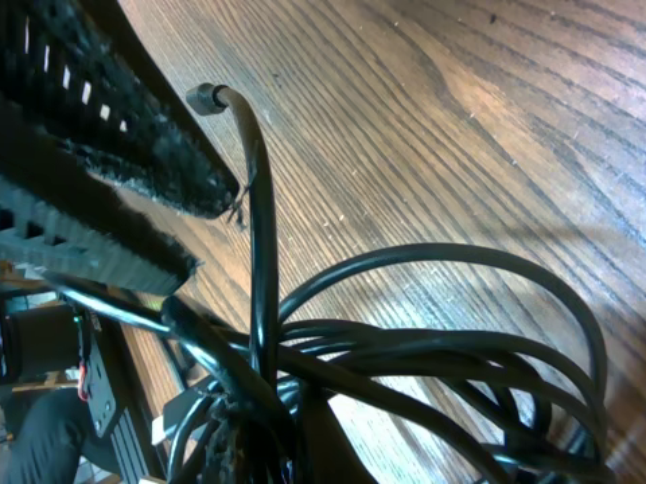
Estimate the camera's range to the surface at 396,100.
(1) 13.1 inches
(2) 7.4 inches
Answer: 2
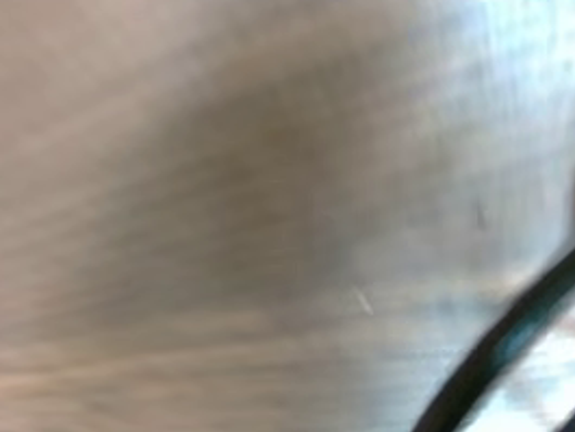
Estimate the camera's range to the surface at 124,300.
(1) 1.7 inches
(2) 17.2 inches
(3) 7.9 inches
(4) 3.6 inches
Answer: 3
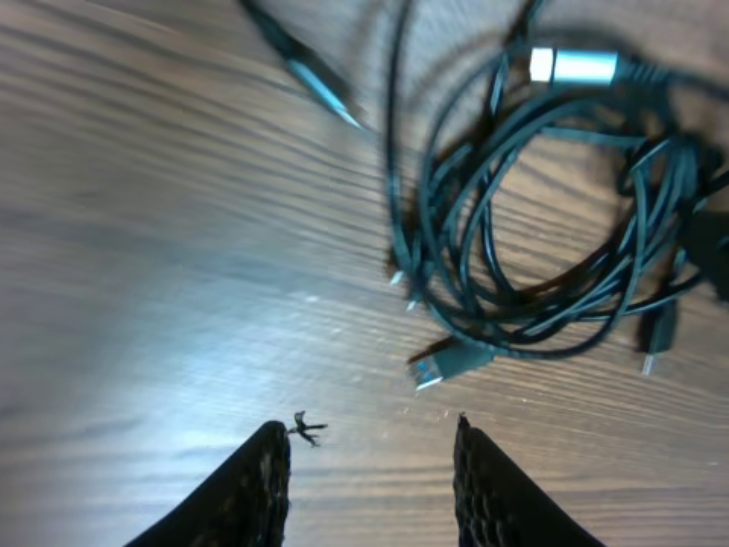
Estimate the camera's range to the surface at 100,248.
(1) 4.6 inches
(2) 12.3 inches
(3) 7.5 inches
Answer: 3
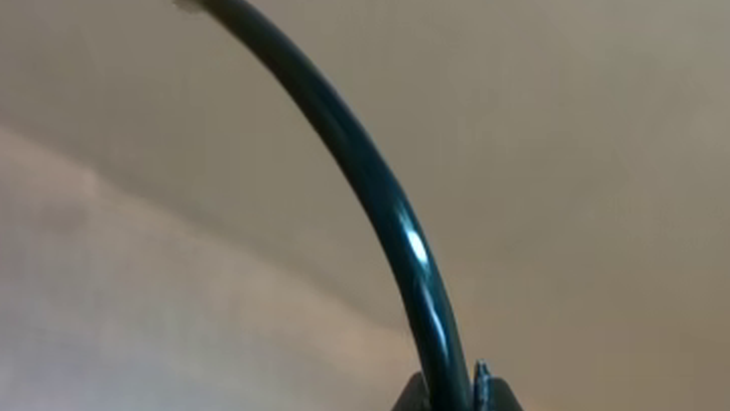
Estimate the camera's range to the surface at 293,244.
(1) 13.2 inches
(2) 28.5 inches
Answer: 2
